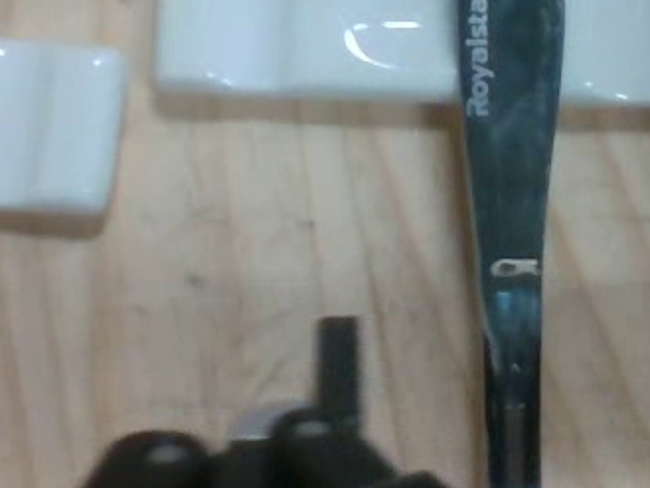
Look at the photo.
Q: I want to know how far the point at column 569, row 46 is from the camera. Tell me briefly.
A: From the viewpoint of this photo, the point at column 569, row 46 is 22.8 cm away.
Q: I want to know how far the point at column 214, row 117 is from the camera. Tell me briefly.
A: From the viewpoint of this photo, the point at column 214, row 117 is 24.1 cm away.
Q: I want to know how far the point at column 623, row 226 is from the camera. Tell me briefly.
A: From the viewpoint of this photo, the point at column 623, row 226 is 23.3 cm away.
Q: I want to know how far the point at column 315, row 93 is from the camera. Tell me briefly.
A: From the viewpoint of this photo, the point at column 315, row 93 is 23.4 cm away.
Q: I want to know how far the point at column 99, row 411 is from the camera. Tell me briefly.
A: From the viewpoint of this photo, the point at column 99, row 411 is 23.8 cm away.
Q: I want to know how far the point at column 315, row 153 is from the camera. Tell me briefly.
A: From the viewpoint of this photo, the point at column 315, row 153 is 23.9 cm away.
